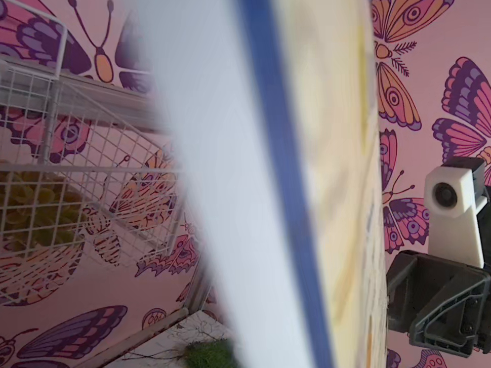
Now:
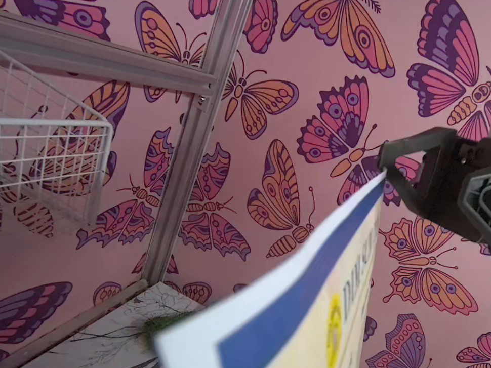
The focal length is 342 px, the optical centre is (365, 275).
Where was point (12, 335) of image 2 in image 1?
[75, 351]
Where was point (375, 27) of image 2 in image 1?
[404, 88]
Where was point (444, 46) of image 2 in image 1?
[466, 104]
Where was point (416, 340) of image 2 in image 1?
out of view
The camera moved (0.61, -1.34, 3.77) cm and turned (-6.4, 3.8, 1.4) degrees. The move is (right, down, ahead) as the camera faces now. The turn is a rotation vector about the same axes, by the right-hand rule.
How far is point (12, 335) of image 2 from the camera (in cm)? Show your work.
Same point in image 1: (75, 351)
Lens distortion: small
Corrected for the turn = (75, 351) rotated by (6.4, -3.8, -1.4) degrees = (42, 323)
Parallax in x = 42 − 12 = 30 px
Pixels from centre = 42 − 365 = -323 px
Depth = (focal length × move right − pixels from centre × move ahead) / parallax = (342 × 0.61 − (-323) × 3.77) / 30 = (208.62 − (-1217.71)) / 30 = 1426.33 / 30 = 47.5 cm
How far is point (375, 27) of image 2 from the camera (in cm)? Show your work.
Same point in image 1: (404, 88)
Lens distortion: small, but non-square pixels can throw off triangulation
Depth ≈ 57.3 cm
